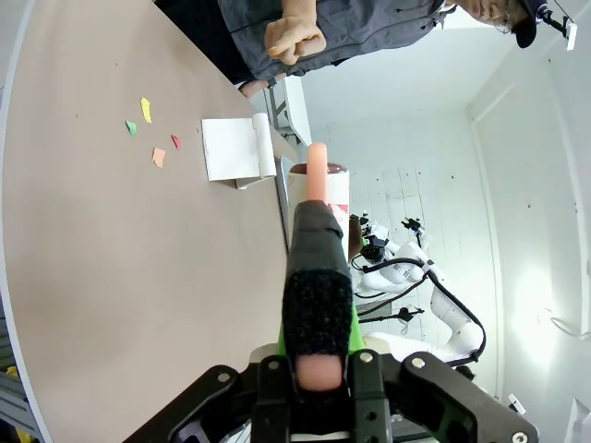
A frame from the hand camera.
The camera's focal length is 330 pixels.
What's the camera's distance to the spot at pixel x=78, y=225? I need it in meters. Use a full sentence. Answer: Seen from the camera, the spot at pixel x=78, y=225 lies at a depth of 0.236 m.
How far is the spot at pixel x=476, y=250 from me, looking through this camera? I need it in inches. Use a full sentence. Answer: Measured from the camera, the spot at pixel x=476, y=250 is 148.3 in away.
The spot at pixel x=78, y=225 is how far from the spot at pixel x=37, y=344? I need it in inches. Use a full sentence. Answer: The actual distance between the spot at pixel x=37, y=344 and the spot at pixel x=78, y=225 is close to 4.2 in.
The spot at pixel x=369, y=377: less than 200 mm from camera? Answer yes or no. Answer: yes
